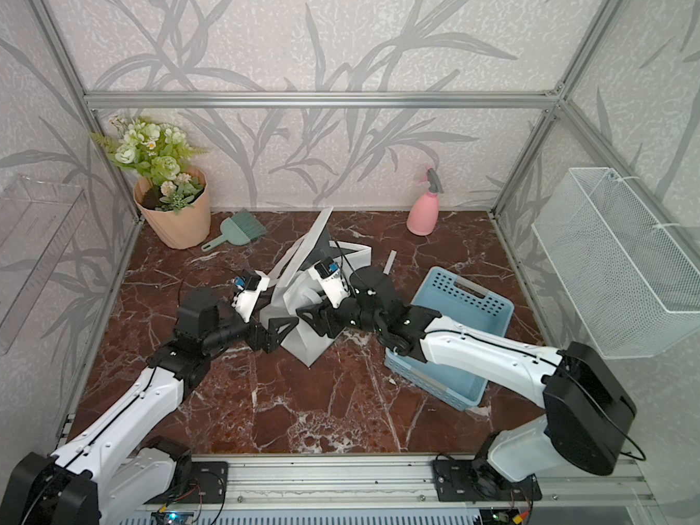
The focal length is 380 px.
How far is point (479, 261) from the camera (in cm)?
111.1
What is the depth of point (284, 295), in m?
0.76
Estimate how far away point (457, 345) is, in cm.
55.0
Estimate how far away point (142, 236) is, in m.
1.18
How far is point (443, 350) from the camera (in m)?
0.56
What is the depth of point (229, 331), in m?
0.69
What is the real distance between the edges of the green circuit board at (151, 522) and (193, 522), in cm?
7.8
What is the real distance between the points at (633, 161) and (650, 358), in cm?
39.0
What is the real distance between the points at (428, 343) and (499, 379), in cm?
10.3
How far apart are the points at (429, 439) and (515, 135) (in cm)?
83.7
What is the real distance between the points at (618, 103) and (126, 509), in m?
1.17
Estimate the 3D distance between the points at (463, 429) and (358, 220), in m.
0.63
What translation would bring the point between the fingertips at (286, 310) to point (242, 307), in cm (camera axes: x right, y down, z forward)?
-7.9, -2.0, -7.7
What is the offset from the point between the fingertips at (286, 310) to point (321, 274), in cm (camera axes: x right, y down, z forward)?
6.9, -7.9, -6.3
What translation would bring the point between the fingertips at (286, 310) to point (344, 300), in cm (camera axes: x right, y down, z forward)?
11.4, -2.8, -5.1
